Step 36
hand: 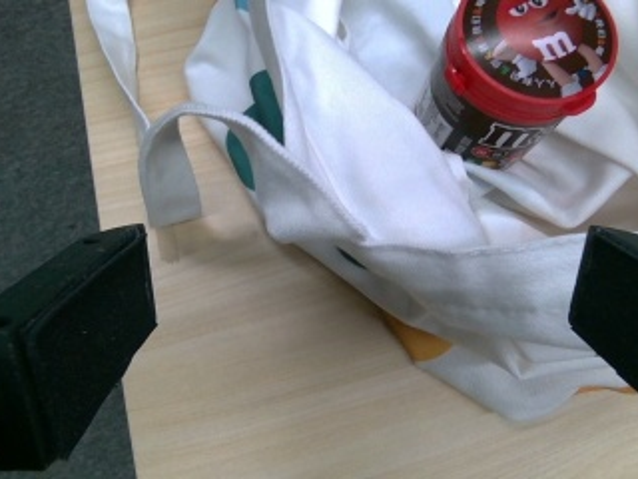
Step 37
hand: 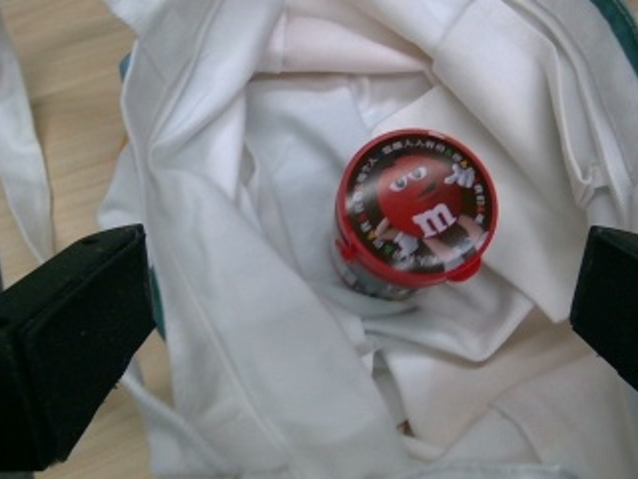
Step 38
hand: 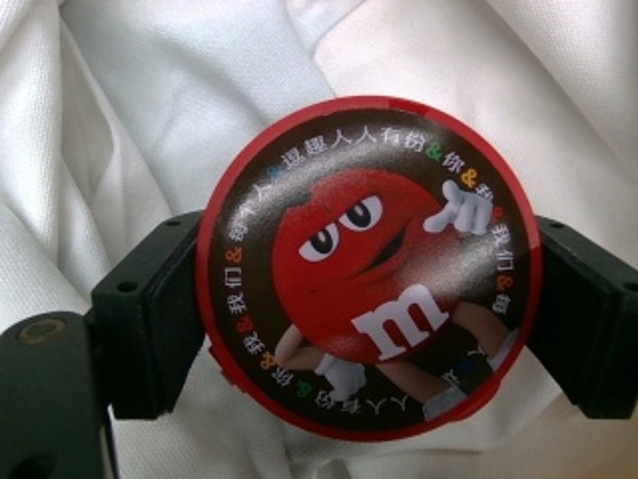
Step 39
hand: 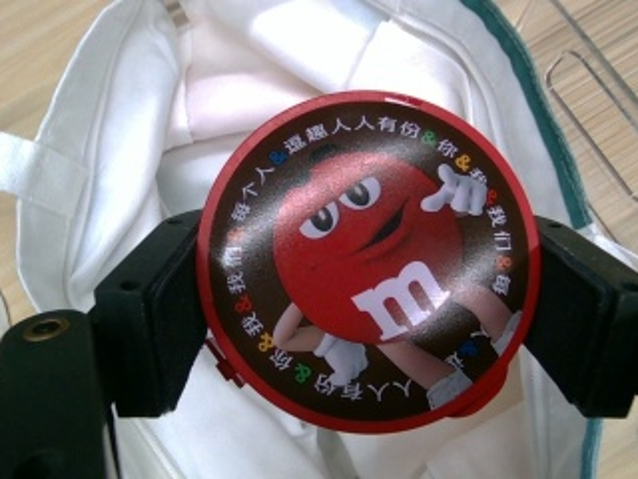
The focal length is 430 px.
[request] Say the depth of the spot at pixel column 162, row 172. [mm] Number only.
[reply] 262
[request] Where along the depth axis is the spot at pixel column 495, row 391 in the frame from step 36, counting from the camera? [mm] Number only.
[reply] 188
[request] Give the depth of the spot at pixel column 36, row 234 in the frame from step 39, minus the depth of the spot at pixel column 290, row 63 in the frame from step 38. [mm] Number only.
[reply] 35
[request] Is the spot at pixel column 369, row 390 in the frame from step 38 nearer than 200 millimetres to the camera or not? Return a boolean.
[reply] True
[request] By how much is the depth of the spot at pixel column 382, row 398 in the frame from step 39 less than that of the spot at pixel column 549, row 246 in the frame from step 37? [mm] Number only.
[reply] 151
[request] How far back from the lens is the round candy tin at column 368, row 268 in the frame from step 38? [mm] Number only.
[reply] 77
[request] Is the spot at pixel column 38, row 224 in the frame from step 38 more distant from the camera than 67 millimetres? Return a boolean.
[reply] True
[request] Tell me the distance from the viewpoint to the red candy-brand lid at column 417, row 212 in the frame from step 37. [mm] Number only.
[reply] 168
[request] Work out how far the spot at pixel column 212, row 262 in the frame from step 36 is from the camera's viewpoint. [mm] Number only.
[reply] 224
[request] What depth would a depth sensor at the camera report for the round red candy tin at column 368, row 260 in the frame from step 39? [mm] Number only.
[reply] 84
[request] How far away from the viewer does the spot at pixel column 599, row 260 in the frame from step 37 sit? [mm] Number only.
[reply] 82
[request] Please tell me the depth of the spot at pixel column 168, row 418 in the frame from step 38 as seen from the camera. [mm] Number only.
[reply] 98
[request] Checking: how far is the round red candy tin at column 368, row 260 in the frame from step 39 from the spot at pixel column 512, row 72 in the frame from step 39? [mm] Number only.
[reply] 152
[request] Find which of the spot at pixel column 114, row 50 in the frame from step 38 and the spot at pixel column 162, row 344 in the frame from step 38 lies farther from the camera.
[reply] spot at pixel column 114, row 50 in the frame from step 38
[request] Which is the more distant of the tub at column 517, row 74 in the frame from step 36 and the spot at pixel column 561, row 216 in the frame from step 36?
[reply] spot at pixel column 561, row 216 in the frame from step 36
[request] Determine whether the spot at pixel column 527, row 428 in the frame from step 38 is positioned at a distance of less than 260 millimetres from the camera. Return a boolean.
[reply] True
